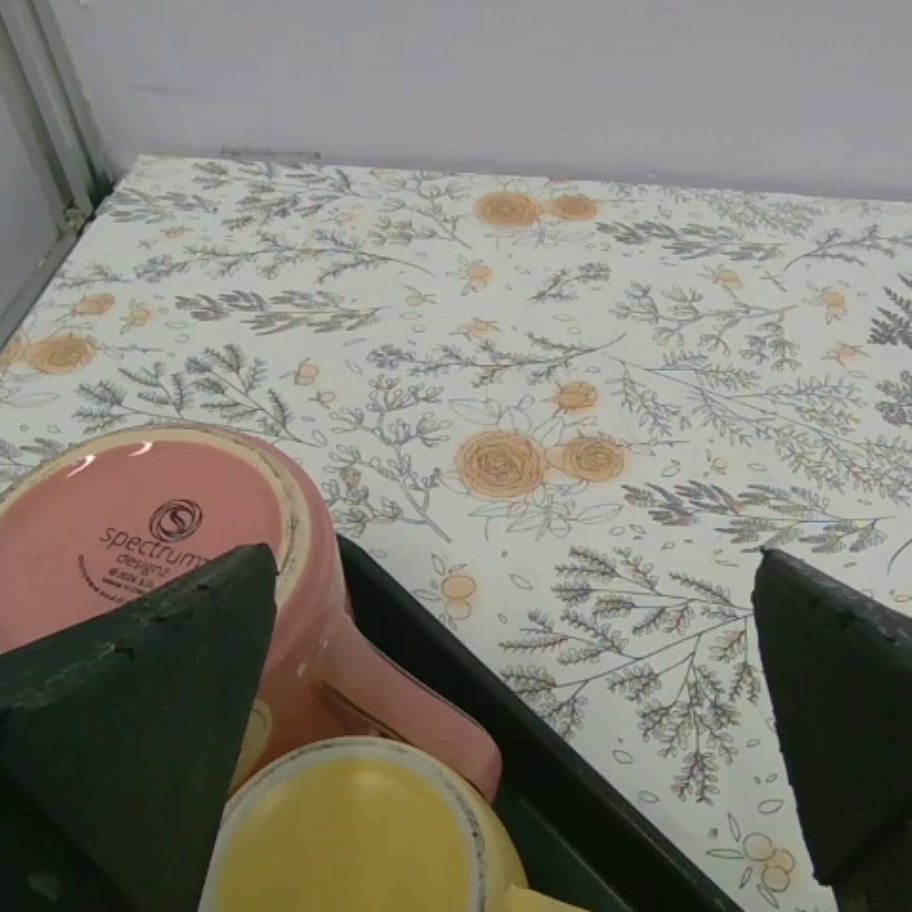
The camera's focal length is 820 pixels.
(1) How far is it, along the gripper's heading, from the fingertips to the pink cup at (x=160, y=494)? (Unit: cm)
Solution: 3.6 cm
(2) Which way should I jog the tool to line it up with the pink cup at (x=160, y=494), left or right?
Solution: left
(3) How far does the camera sit from the pale yellow cup at (x=361, y=831)? (Unit: cm)
Solution: 15.7 cm
(4) Measure how far the black tray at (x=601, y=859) is from the gripper's fingertips. (Unit: cm)
Solution: 14.4 cm
(5) Tell me the sideways offset of the pale yellow cup at (x=361, y=831) relative to the end effector. (Unit: cm)
Solution: left by 2.8 cm
